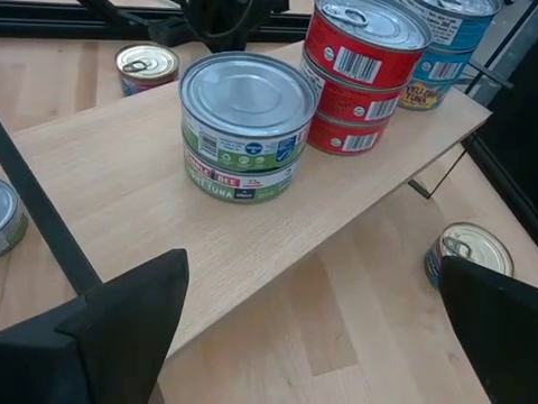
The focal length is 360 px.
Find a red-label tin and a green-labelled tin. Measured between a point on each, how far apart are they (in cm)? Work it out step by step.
Red-label tin: at (341, 138), depth ≈ 27.9 cm
Green-labelled tin: at (233, 186), depth ≈ 23.2 cm
Gap in the image plane ≈ 8.5 cm
Depth gap = 27.9 - 23.2 = 4.7 cm
Distance = √(gap in the image plane² + depth gap²) = √(8.5² + 4.7²) = 9.7 cm
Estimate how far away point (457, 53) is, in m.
0.306
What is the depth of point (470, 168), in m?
0.545
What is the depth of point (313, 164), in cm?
28.3
